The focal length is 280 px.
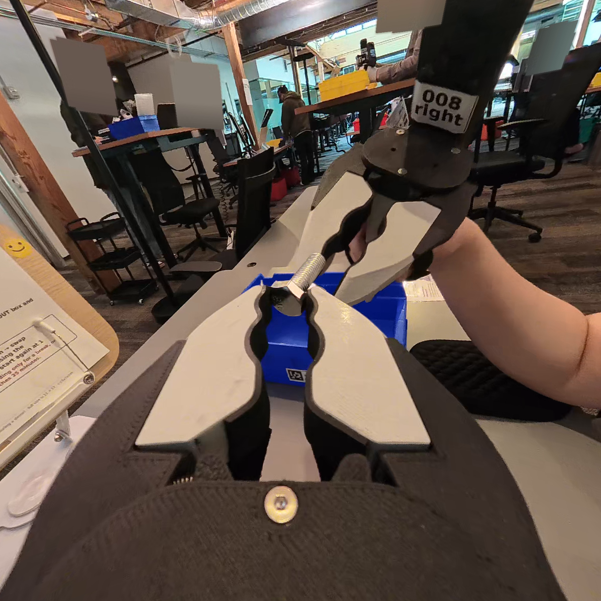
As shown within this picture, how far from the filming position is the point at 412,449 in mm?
63

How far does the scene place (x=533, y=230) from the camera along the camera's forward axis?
2245 millimetres

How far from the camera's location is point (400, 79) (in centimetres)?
170.5

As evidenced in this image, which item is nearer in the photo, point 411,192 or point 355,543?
point 355,543

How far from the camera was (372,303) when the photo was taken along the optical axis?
54.2 cm

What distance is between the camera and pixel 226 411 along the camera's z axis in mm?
69

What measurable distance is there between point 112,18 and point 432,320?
6.517 metres

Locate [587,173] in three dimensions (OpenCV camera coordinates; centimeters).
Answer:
(295.7, -130.2, 307.0)

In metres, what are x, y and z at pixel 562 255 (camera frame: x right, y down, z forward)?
(1.702, -0.286, 1.906)

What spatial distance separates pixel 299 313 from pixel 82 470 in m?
0.090

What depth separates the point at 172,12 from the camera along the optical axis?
13.590 feet

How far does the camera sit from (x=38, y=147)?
12.657 feet

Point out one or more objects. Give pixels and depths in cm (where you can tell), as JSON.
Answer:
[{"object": "blue bin", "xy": [389, 310]}, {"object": "silver bolt", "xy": [305, 273], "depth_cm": 13.7}]

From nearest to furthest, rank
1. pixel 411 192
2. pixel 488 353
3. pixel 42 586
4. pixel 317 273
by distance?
pixel 42 586 < pixel 317 273 < pixel 411 192 < pixel 488 353

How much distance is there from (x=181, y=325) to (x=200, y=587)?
0.696m

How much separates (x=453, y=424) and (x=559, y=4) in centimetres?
790.0

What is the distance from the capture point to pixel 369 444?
0.063 m

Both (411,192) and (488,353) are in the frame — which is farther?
(488,353)
